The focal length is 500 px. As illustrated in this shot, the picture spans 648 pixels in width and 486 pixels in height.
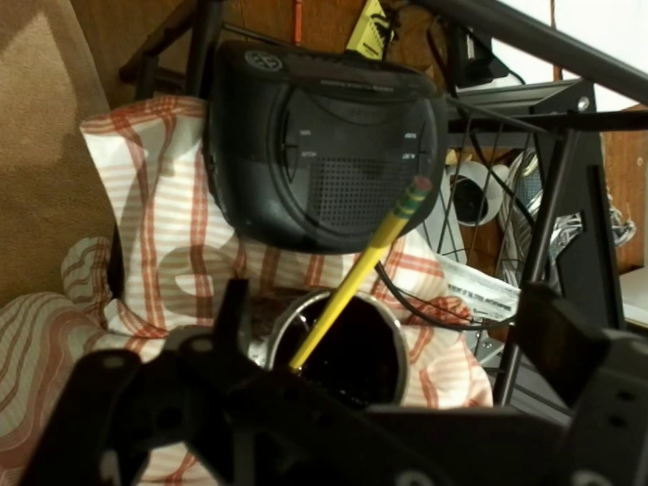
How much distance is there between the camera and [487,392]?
1.220 feet

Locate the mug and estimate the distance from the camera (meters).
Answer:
(402, 350), 0.248 meters

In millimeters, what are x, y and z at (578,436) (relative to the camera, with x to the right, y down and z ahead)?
(40, 30, 81)

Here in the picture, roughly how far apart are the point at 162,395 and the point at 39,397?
289 mm

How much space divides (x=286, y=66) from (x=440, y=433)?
0.196 meters

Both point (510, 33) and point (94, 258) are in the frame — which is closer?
point (510, 33)

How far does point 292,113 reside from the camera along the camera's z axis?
0.229 metres

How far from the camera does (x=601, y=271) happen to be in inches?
21.93

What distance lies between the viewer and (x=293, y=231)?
245mm

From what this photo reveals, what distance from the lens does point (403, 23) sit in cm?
68.3

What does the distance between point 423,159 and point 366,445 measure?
21.6 cm

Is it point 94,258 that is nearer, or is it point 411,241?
point 411,241

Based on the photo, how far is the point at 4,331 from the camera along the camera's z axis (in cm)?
40.5

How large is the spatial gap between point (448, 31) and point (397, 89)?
1.728 ft

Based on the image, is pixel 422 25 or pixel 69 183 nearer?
pixel 69 183

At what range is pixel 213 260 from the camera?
0.273 m

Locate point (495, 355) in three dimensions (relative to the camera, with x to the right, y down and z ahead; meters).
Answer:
(0.144, 0.095, 0.430)

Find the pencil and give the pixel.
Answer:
(351, 279)

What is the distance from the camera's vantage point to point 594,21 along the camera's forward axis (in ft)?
2.865
